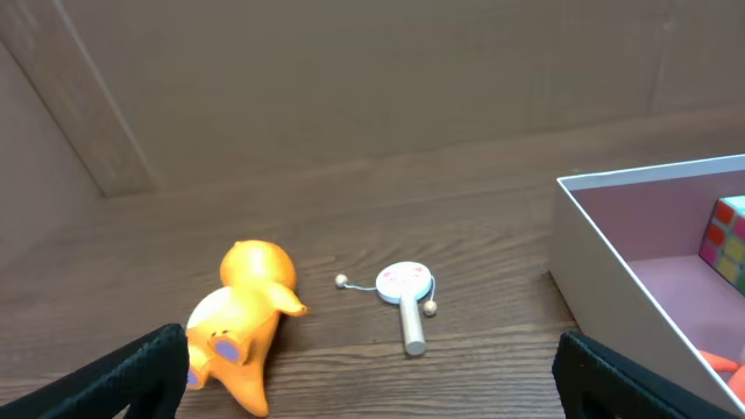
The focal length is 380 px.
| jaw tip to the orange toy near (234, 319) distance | 18.1 cm. |
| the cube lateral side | Right. |
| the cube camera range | 28.9 cm. |
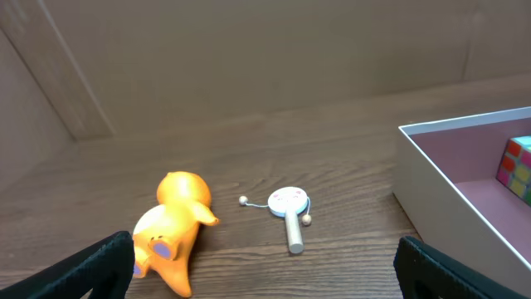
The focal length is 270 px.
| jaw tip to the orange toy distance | 18.1 cm. |
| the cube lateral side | Right. |
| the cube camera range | 29.3 cm. |
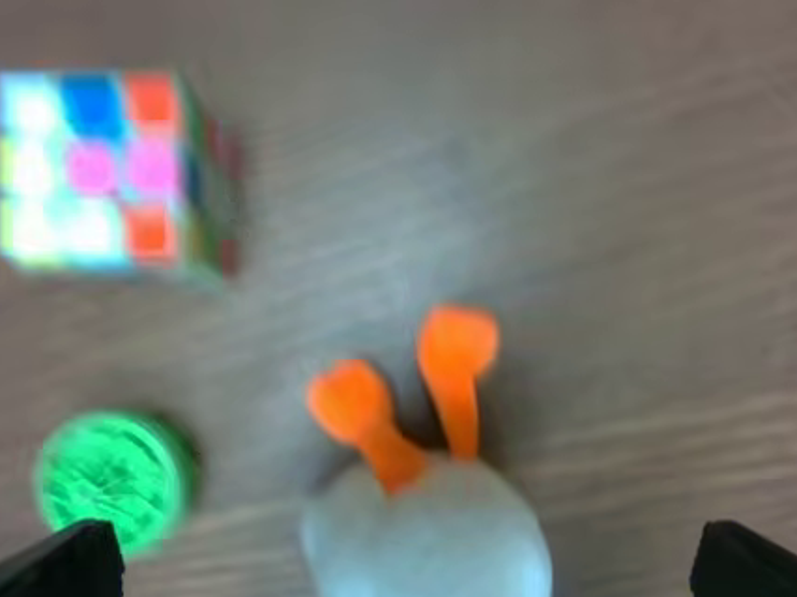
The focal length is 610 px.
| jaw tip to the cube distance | 15.0 cm. |
